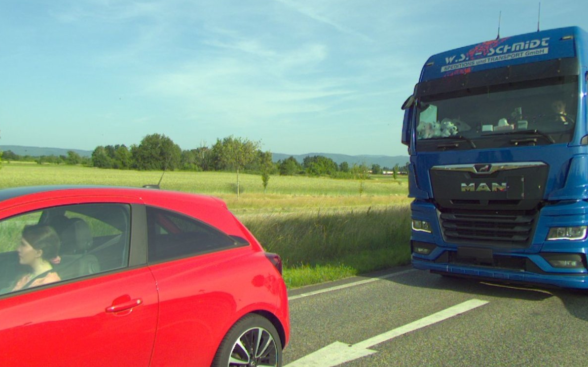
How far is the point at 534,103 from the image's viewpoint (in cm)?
896

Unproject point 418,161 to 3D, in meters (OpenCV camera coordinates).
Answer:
(1.92, -0.33, 8.01)

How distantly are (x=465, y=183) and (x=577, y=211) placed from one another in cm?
140

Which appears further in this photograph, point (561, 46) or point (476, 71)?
point (476, 71)

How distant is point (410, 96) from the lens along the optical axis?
314 inches

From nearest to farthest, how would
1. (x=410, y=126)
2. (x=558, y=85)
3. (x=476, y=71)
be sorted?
(x=558, y=85), (x=476, y=71), (x=410, y=126)

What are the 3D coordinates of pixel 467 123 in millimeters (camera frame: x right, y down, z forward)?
(2900, -976, 8773)

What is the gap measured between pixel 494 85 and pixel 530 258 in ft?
7.88

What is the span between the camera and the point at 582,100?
6.79 m

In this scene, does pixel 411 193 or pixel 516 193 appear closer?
pixel 516 193

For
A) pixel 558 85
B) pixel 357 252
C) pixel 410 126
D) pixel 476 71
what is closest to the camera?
pixel 558 85

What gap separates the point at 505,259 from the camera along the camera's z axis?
7.22 metres

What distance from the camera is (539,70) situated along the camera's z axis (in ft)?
23.1

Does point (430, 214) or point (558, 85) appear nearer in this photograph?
point (558, 85)

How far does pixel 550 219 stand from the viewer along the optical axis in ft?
22.5

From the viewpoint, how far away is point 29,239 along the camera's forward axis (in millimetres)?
2577

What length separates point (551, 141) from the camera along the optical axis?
6.85 metres

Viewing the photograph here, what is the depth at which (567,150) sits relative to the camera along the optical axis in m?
6.76

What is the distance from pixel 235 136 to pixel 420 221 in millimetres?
24534

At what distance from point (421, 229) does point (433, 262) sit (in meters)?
0.53

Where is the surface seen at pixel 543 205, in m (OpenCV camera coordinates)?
(3.22, 0.27, 6.87)

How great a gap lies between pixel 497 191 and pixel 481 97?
220cm

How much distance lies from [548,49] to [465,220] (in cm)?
249
